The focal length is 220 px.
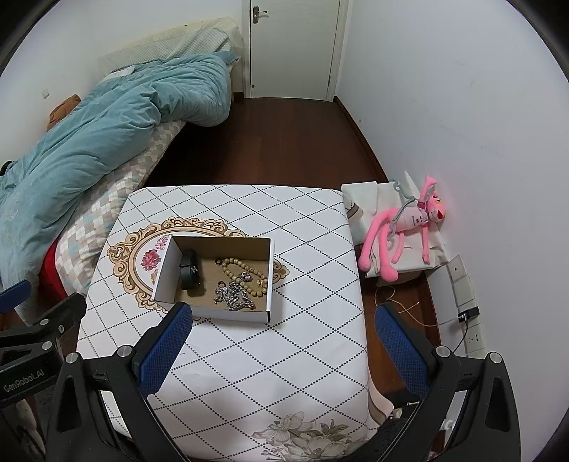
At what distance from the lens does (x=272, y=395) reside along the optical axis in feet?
0.898

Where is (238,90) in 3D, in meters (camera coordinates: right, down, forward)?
(-0.460, -1.543, 1.828)

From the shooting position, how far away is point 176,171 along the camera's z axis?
120.7 centimetres

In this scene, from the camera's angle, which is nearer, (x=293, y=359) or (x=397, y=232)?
(x=293, y=359)

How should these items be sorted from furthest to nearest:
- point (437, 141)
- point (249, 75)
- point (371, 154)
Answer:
point (249, 75), point (371, 154), point (437, 141)

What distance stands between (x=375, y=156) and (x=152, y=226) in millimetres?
1317

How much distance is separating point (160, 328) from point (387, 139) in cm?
133.8

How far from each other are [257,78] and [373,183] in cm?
173.2

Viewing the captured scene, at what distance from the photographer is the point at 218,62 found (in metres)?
1.112

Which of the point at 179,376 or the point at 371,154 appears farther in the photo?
the point at 371,154

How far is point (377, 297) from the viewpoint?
2.713 feet

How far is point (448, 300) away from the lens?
62.6 centimetres

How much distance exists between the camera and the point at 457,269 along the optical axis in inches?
23.41

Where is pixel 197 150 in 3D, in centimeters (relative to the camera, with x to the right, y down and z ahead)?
(-58.9, -62.9, 133.8)

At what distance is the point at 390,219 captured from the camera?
0.771 meters

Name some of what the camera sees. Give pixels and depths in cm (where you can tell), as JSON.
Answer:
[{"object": "white door", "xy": [292, 46]}, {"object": "counter", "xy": [285, 373], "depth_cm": 29.5}, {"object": "black band", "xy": [189, 273]}, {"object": "open white box", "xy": [267, 284]}, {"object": "pink plush", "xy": [415, 217], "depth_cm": 70.8}, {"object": "silver chain", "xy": [233, 297]}]

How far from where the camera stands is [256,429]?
0.239 metres

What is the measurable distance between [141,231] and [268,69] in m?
2.051
